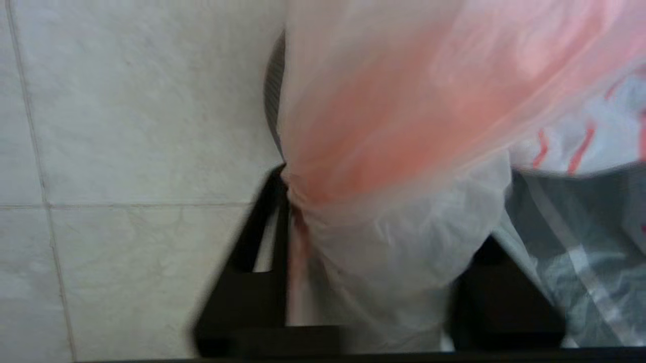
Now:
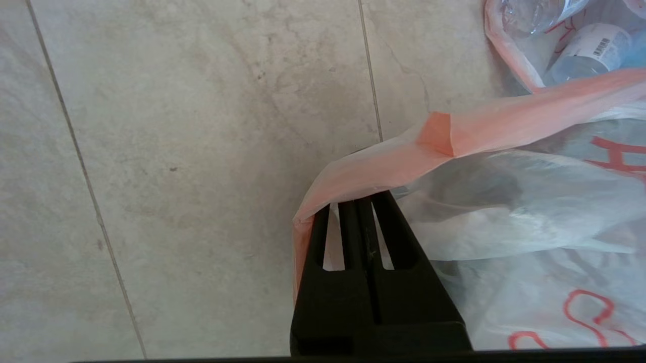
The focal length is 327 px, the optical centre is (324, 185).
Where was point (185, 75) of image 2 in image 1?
out of view
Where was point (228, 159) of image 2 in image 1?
out of view
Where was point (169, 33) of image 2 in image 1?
out of view
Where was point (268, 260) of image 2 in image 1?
[217, 81]
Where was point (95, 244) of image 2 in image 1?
out of view
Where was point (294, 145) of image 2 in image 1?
out of view
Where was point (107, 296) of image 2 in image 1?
out of view
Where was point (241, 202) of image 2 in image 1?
out of view
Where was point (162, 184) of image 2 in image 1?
out of view
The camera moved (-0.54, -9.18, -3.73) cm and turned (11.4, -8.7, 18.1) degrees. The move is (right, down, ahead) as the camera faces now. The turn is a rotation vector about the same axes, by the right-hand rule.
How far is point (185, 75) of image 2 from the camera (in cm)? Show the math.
In image 1: out of view, so can't triangulate
Estimated depth ≈ 31.6 cm
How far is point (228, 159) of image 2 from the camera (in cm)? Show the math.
In image 1: out of view, so can't triangulate
Estimated depth ≈ 33.9 cm
